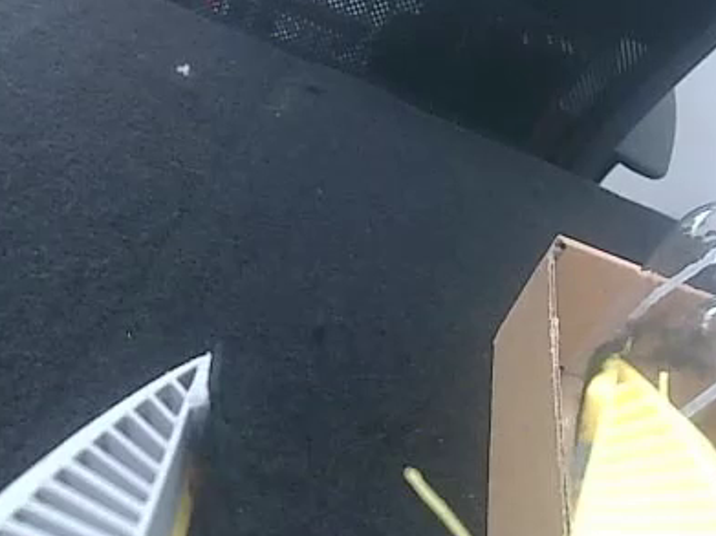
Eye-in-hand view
which one closer to camera, the spot at pixel (641, 315) or the spot at pixel (438, 64)? the spot at pixel (641, 315)
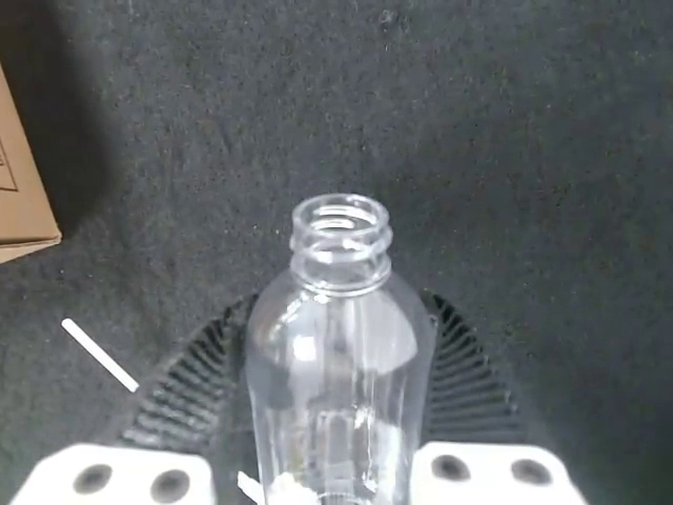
which one closer to camera, the spot at pixel (321, 140) or the uncapped bottle at (339, 316)? the uncapped bottle at (339, 316)
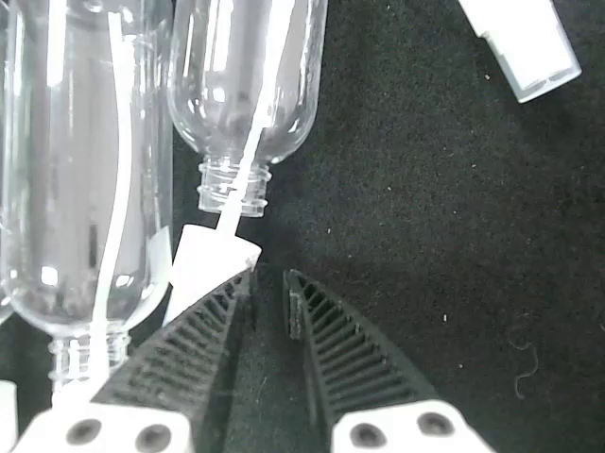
which one closer to camera, the spot at pixel (369, 344) or the black desk at (426, 188)? the spot at pixel (369, 344)
